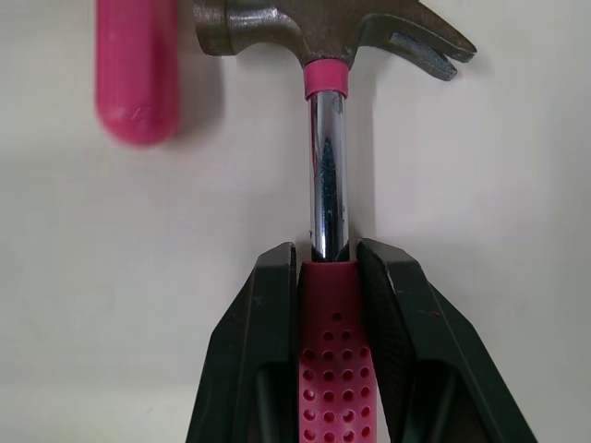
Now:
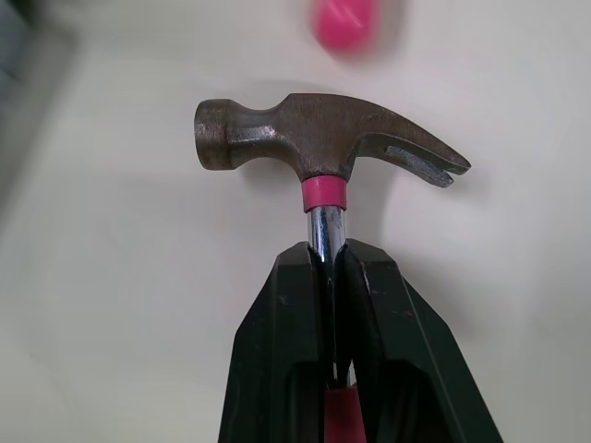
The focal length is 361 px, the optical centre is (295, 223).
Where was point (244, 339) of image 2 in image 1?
on the gripper
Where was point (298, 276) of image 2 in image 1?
on the gripper
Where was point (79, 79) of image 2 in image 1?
out of view
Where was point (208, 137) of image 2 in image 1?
moved
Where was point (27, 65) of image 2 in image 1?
out of view
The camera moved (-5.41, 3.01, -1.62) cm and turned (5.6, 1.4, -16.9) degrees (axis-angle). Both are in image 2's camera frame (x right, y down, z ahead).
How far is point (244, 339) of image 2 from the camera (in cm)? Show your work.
In image 1: it moves with the camera, so can't triangulate
Depth ≈ 6.5 cm
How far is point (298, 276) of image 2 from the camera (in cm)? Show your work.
In image 1: it moves with the camera, so can't triangulate
Depth ≈ 7.6 cm
